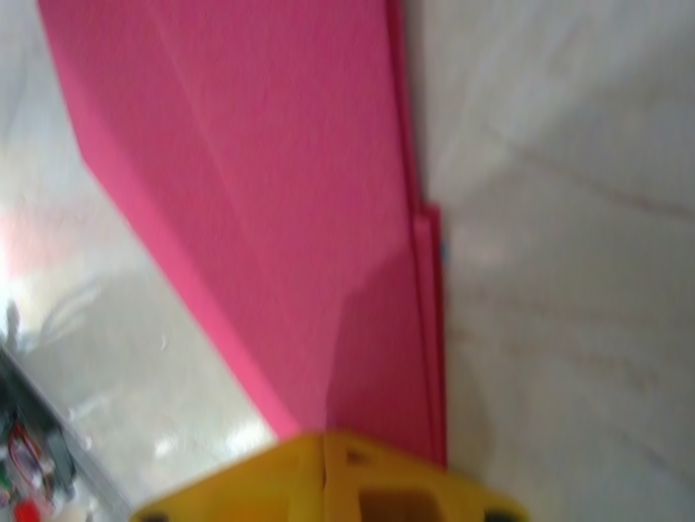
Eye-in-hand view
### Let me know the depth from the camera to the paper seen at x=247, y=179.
0.083 m.

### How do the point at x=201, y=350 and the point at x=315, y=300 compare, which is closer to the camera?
The point at x=315, y=300.

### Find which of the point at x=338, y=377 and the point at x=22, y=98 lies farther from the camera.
The point at x=22, y=98.

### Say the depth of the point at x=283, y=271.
0.085 m.

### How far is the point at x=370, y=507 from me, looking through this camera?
0.071 m.

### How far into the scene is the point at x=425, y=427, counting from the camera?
0.073 m.

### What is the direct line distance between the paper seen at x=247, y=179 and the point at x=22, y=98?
0.103 m.

